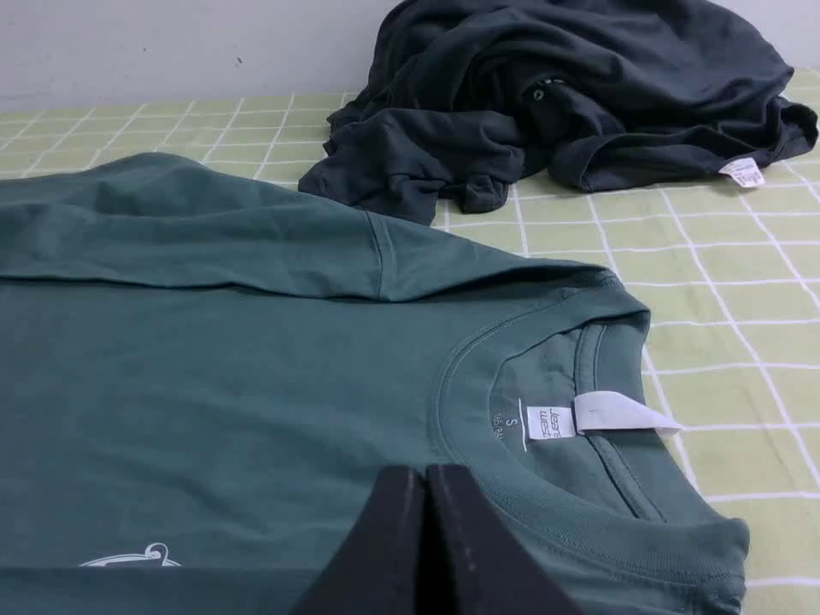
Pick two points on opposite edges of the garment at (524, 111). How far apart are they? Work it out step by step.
Actual size: about 34.6 cm
Opposite edges: (337, 111), (811, 111)
Size in pixels = 811 - 337 = 474 px
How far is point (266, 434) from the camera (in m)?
0.35
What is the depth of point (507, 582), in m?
0.08
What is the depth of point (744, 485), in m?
0.31
